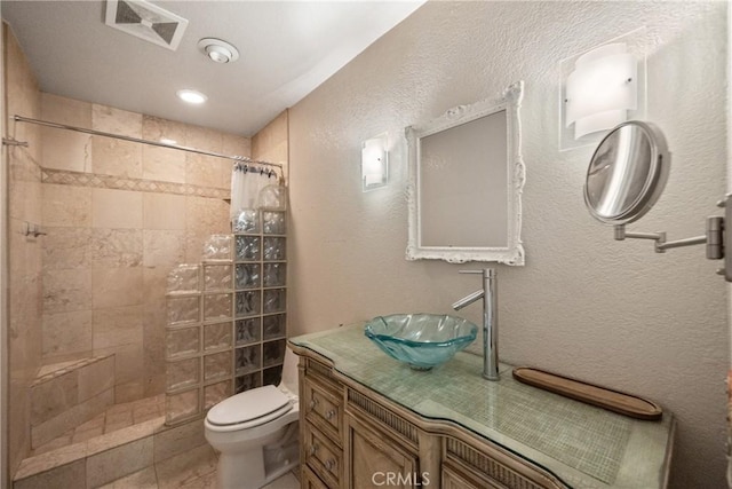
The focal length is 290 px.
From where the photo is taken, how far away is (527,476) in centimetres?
55

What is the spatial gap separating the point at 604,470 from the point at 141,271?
2.89m

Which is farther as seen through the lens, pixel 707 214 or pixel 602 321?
pixel 602 321

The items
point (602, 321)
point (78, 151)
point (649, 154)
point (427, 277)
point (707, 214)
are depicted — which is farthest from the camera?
point (78, 151)

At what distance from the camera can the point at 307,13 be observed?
1.32 m

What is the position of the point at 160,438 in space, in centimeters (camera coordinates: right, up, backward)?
(-128, -120, -180)

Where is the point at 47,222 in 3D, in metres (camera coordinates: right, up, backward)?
(-2.18, 0.15, -1.98)

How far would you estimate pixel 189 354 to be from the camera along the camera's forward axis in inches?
72.9

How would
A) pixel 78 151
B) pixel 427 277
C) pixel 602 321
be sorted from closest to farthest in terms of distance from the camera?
pixel 602 321 < pixel 427 277 < pixel 78 151

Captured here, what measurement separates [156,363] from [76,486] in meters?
0.86

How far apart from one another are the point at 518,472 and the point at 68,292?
2812mm

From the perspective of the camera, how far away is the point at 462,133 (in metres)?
1.15

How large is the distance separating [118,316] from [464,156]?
2.70 meters

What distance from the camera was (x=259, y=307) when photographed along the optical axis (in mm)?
2102

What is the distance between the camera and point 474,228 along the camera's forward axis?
3.68ft

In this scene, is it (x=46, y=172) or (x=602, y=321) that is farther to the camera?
(x=46, y=172)

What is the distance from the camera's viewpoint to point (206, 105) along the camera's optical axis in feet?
7.16

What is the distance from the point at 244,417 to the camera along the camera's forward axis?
1502 mm

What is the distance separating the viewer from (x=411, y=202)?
131 centimetres

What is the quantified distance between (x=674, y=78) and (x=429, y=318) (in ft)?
3.30

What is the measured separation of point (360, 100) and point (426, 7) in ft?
1.65

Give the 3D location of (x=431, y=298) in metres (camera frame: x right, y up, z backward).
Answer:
(0.28, -0.23, -1.24)

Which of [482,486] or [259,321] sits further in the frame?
[259,321]
